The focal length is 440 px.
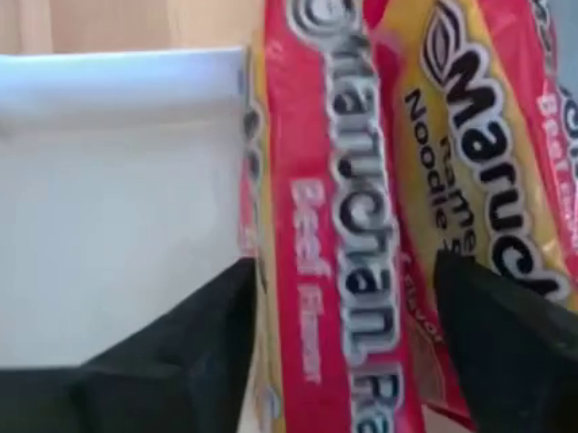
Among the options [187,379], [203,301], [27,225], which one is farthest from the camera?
[27,225]

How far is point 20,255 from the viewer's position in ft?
0.49

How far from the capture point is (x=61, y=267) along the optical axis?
0.496ft

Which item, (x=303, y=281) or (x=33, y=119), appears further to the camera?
(x=33, y=119)

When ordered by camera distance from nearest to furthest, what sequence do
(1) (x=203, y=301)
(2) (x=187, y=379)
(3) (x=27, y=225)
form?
(2) (x=187, y=379)
(1) (x=203, y=301)
(3) (x=27, y=225)

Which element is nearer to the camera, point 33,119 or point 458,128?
point 458,128

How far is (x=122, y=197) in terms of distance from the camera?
159 mm

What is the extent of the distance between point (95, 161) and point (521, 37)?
13.9 cm

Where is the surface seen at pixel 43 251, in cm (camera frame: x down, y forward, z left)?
(1.2, 15.1, 8.4)

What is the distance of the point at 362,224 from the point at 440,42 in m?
0.05

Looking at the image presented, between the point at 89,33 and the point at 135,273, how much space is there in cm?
9.2

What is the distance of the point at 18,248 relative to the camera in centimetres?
15.0

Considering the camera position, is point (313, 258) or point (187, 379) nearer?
point (187, 379)

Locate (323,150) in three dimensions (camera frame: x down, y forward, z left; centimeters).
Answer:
(-1.3, 8.7, -0.7)

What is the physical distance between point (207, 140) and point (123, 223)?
0.04 metres

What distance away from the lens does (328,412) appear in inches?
3.24

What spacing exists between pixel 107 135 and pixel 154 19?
0.165 ft

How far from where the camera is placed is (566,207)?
8.8 cm

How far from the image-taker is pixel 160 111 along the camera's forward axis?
0.540 ft

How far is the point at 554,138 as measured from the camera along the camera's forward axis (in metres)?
0.09

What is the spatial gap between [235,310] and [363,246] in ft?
0.09

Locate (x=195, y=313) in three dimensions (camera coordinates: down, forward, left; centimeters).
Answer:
(1.7, 7.6, 1.6)

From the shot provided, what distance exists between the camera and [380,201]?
0.09 m
